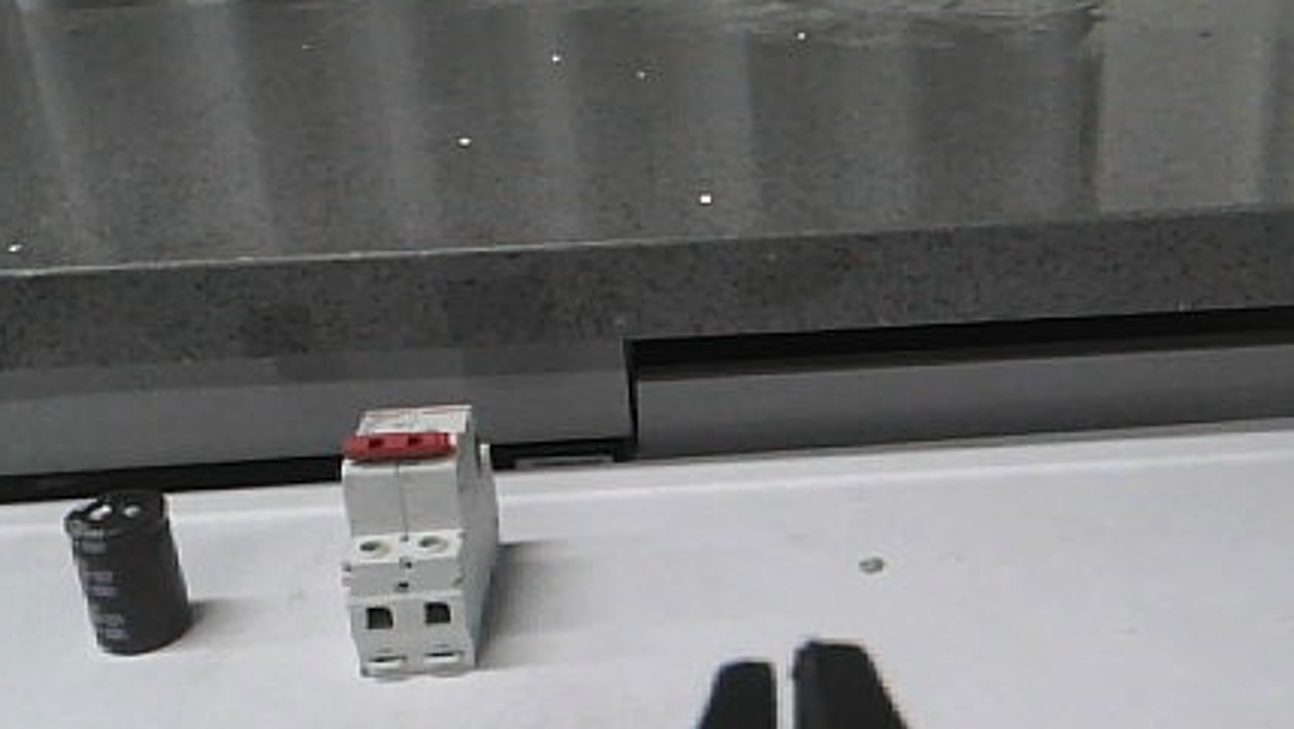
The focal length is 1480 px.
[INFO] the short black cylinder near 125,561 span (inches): 2.0
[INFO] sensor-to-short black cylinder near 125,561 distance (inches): 18.6
